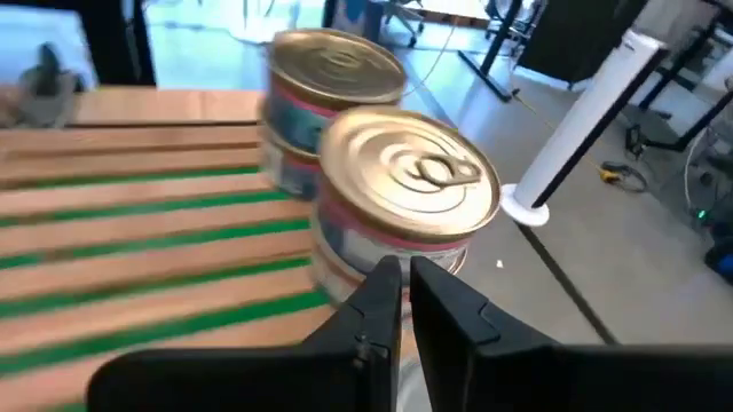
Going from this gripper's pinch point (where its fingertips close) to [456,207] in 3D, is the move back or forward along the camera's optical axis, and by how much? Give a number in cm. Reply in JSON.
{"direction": "forward", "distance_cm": 4.8}

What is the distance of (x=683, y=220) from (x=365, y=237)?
117.17 inches

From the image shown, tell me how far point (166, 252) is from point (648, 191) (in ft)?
9.911

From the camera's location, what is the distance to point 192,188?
0.786 feet

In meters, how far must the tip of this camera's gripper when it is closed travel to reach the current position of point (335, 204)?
0.056

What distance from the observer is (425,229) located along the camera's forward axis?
0.143 meters

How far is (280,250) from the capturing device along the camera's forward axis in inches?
8.75

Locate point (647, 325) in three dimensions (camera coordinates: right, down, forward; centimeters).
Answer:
(126.1, 53.8, 166.6)

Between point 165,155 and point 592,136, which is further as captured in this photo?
point 592,136

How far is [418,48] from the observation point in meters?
3.184

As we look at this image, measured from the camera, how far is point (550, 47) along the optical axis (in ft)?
10.256

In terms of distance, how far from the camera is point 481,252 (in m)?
1.734

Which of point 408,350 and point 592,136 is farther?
point 592,136

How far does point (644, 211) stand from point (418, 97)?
1.629 meters

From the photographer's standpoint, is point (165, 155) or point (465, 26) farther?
point (465, 26)

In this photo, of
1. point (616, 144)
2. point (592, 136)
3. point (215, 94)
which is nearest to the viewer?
point (215, 94)

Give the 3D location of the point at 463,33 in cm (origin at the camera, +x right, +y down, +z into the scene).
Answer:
(87.3, -163.5, 346.4)

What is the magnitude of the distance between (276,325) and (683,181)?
3.375m

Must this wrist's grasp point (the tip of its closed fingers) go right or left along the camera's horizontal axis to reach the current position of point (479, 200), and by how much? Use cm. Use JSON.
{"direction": "right", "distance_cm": 3.8}

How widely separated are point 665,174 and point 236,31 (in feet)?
10.488

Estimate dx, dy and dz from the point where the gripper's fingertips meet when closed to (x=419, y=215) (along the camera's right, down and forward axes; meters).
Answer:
(0.009, -0.015, 0.038)

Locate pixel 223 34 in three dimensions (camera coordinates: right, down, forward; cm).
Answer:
(-97.3, -114.7, 244.0)

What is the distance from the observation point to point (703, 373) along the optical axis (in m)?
0.034

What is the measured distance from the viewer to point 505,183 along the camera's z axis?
2170 millimetres

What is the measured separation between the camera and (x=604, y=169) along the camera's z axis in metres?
2.505

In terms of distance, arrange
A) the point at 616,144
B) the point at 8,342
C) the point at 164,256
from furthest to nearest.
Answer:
the point at 616,144
the point at 164,256
the point at 8,342

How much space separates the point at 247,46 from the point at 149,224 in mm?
2537
